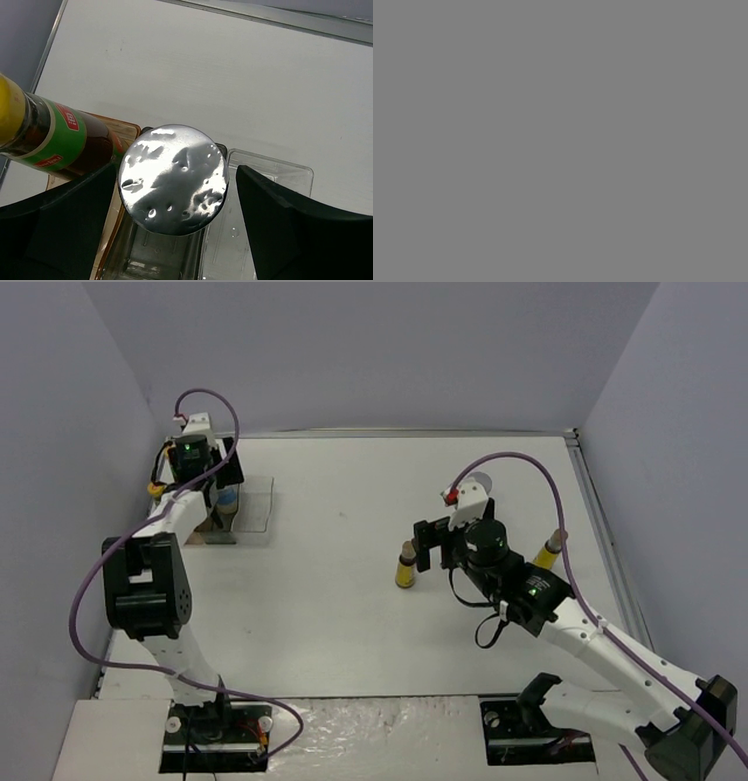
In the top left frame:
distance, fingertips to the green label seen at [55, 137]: 2.8 inches
